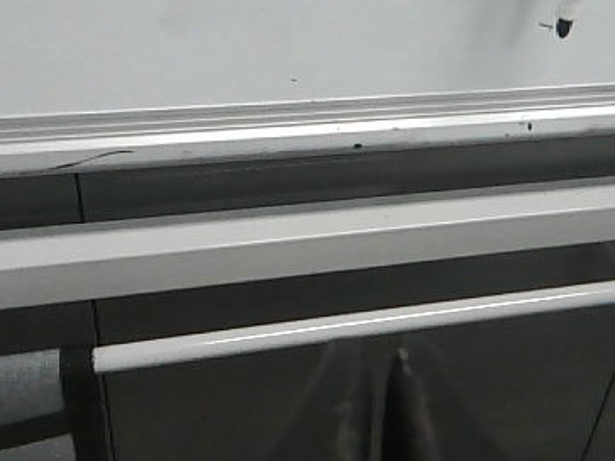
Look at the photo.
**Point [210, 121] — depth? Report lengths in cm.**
roughly 27 cm

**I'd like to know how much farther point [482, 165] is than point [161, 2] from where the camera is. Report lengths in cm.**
roughly 7 cm

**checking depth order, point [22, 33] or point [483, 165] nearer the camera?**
point [22, 33]

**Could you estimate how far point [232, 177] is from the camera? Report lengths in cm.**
roughly 29 cm

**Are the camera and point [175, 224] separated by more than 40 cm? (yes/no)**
no

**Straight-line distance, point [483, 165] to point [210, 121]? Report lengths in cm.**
roughly 11 cm

